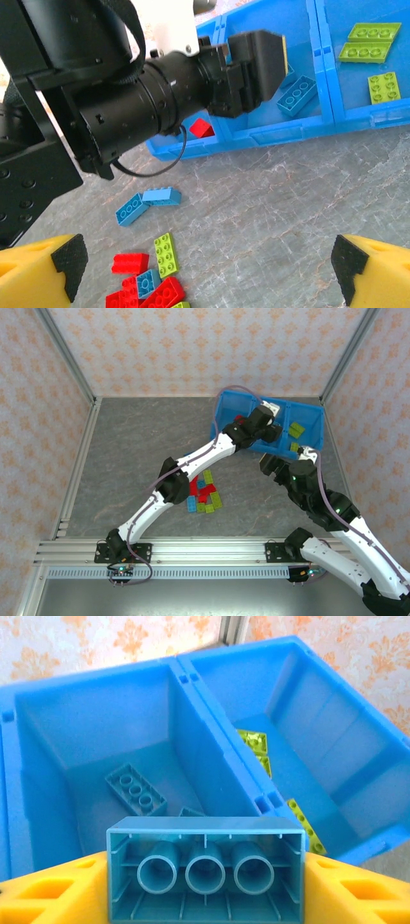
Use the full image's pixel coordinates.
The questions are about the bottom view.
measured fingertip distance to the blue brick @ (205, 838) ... 1.8cm.
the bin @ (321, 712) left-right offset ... Right by 13.0cm.
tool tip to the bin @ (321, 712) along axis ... 21.6cm.
